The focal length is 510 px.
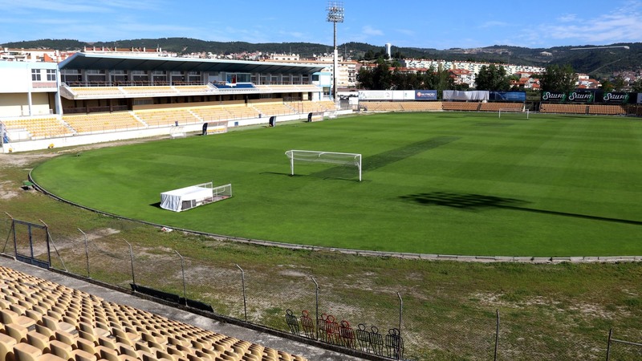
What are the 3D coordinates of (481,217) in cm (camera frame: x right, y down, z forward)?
(792, 184, 2517)

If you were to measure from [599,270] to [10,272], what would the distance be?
1951 centimetres

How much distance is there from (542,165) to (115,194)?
102 ft

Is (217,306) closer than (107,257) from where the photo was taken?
Yes

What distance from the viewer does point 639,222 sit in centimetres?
2420

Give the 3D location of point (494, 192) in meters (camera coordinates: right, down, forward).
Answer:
(10.37, 0.74, 30.52)

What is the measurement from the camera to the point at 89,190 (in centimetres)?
3241

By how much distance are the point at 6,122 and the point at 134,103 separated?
65.9 ft

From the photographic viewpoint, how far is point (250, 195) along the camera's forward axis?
30.6 metres

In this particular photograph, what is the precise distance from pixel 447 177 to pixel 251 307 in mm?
22972

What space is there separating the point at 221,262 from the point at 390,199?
41.4ft

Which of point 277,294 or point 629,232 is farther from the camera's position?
point 629,232

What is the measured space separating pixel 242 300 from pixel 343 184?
18516 millimetres

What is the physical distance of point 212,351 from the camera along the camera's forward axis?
31.4ft

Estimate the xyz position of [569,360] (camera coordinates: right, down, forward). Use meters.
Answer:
(5.80, 4.21, 11.94)

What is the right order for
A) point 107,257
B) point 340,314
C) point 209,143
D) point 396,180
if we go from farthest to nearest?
1. point 209,143
2. point 396,180
3. point 107,257
4. point 340,314

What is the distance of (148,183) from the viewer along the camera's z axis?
113 feet

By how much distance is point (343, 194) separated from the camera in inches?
1205

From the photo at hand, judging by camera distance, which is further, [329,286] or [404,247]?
[404,247]

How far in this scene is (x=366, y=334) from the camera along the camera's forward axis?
43.7 ft

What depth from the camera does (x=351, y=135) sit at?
60.2 meters

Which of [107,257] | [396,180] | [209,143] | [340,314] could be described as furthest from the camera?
[209,143]

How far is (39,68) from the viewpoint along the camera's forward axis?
56375 mm
